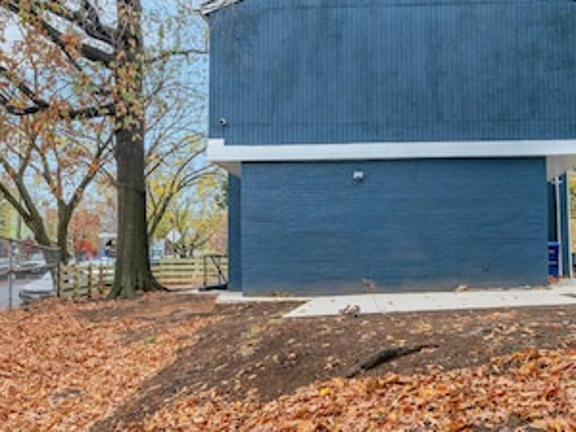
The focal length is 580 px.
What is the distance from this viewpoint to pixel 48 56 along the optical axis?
1361 centimetres

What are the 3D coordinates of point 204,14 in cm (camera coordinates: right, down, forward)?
(-152, -391, 1182)

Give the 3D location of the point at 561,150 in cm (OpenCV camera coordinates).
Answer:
(518, -124, 1022)

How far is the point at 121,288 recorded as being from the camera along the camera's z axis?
14228 mm

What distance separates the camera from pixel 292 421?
12.6 feet

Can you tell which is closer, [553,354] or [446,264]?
[553,354]

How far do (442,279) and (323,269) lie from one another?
2.29 meters

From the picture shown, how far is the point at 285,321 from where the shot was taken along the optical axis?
721cm

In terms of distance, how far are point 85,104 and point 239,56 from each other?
4050mm

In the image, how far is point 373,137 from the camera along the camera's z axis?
11.1 metres

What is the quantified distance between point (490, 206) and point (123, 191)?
8362mm

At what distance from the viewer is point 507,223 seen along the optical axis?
10447 mm

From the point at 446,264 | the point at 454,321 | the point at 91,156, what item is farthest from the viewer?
the point at 91,156

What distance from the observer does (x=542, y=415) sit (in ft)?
9.79

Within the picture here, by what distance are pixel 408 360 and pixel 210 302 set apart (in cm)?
754

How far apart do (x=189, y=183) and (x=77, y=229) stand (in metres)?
22.6

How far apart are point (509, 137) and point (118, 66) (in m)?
7.49

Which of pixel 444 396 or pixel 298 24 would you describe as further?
pixel 298 24

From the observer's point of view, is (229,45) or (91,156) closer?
(229,45)

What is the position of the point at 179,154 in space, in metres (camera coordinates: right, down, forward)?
(-4.44, -2.61, 26.14)

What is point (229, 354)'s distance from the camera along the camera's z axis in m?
6.14

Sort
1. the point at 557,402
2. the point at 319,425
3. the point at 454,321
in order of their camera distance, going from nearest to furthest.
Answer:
the point at 557,402 → the point at 319,425 → the point at 454,321

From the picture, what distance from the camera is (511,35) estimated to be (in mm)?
10729
